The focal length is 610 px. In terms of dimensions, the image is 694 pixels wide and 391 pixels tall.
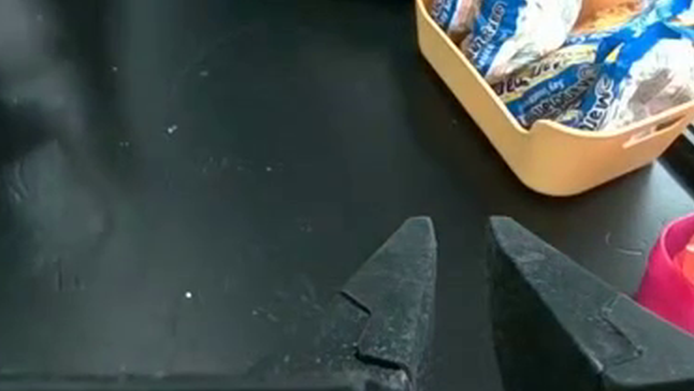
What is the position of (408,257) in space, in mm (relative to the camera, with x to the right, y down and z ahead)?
(9, 9, 88)

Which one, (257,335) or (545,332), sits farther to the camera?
(257,335)

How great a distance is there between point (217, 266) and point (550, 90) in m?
0.22

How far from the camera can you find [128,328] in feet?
1.08

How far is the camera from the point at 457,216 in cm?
37.2

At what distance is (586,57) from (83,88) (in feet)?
1.08

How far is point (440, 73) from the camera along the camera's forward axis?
0.43 m

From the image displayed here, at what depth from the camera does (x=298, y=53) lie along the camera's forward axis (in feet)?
1.50

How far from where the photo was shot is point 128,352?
1.056 ft

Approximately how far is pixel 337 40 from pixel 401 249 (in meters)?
0.40

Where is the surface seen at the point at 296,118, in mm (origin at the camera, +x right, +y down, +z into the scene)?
(-33, -52, 418)

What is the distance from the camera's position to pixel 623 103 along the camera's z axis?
313 millimetres

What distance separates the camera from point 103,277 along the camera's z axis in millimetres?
346

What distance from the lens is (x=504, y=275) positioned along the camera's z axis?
0.293 feet

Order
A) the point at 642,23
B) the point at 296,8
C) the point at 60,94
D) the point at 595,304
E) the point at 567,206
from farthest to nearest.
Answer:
1. the point at 296,8
2. the point at 60,94
3. the point at 567,206
4. the point at 642,23
5. the point at 595,304

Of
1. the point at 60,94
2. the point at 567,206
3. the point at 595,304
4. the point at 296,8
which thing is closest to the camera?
the point at 595,304

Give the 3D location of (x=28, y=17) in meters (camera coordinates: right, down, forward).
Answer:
(-0.236, -0.133, 0.473)

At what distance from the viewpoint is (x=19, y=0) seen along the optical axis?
48.5cm

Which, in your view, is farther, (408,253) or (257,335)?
(257,335)

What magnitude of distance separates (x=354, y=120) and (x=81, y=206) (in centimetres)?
17.4

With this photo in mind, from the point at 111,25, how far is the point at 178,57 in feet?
0.21

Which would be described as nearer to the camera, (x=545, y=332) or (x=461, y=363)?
(x=545, y=332)
